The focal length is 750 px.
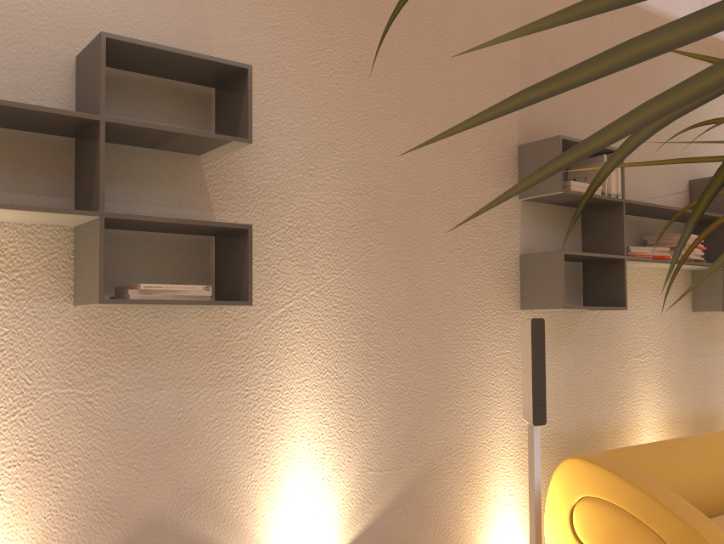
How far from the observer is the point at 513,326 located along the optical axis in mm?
3529

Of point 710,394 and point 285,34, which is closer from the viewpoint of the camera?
point 285,34

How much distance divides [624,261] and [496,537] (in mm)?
1450

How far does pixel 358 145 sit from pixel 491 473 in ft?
5.19

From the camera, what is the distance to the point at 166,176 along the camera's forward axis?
256 cm

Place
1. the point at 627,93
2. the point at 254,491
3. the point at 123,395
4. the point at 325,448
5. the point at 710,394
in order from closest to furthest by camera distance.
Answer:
the point at 123,395 → the point at 254,491 → the point at 325,448 → the point at 627,93 → the point at 710,394

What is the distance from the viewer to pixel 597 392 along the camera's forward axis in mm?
3881

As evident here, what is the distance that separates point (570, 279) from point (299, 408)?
1697 millimetres

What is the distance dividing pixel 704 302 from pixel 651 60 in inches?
56.4

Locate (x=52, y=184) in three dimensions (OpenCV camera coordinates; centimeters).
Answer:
(-96, -27, 234)

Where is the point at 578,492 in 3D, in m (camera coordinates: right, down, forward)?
(0.95, 0.96, 3.26)

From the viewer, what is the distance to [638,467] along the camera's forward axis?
3.44 meters

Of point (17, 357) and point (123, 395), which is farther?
point (123, 395)

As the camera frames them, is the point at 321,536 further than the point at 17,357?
Yes

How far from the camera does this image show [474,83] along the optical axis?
3.47 metres

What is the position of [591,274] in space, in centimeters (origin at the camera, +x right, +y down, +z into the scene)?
(117, 1, 382)

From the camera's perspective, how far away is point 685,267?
13.9 feet

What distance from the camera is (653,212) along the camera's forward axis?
4023 millimetres

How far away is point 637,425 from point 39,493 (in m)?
3.07

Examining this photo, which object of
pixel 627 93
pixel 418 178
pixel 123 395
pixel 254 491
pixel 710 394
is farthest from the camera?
pixel 710 394

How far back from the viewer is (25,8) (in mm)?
2329

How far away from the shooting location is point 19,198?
2.28 m

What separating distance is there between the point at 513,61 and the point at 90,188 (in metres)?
2.21
